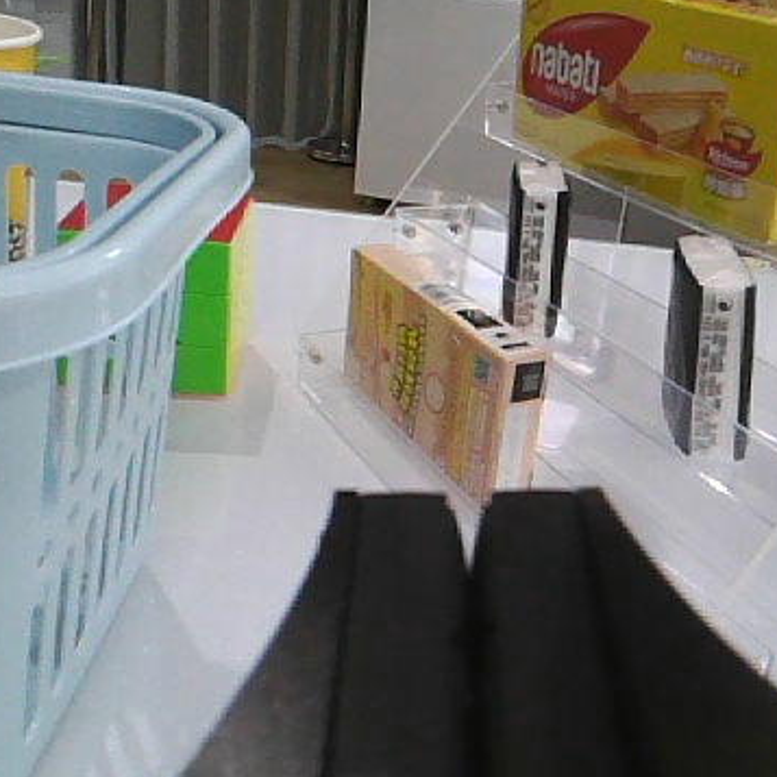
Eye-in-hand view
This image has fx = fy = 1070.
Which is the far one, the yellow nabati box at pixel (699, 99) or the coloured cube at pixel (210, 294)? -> the coloured cube
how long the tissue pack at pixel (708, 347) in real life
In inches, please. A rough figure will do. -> approximately 3 inches
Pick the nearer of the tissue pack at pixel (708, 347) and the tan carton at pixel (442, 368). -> the tissue pack
